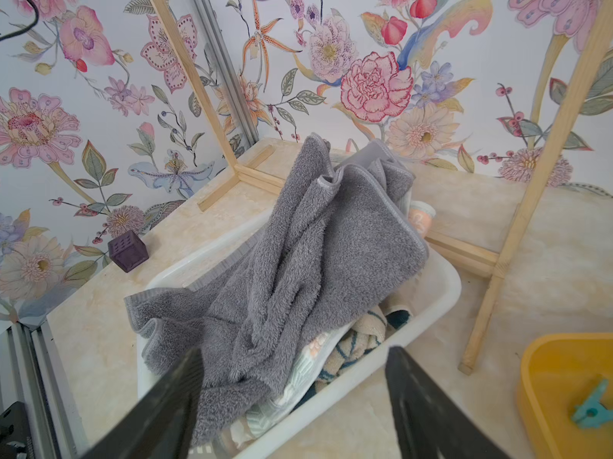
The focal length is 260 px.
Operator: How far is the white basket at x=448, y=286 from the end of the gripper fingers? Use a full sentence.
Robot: From the fingertips, the distance to the white basket at x=448, y=286 comes to 23.2 cm.
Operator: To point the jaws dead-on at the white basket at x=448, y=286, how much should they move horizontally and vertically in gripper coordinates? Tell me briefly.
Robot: It's 15.7 cm to the right and 8.7 cm down.
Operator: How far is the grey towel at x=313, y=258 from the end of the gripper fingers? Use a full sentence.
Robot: From the fingertips, the distance to the grey towel at x=313, y=258 comes to 18.9 cm.
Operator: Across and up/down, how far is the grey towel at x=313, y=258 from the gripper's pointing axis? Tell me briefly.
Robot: Shift 1.9 cm to the right and 7.4 cm down.
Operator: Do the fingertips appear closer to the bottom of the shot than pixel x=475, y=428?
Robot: No.
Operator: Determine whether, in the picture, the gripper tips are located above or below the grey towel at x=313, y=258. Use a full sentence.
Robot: The gripper tips appear below the grey towel at x=313, y=258 in the picture.
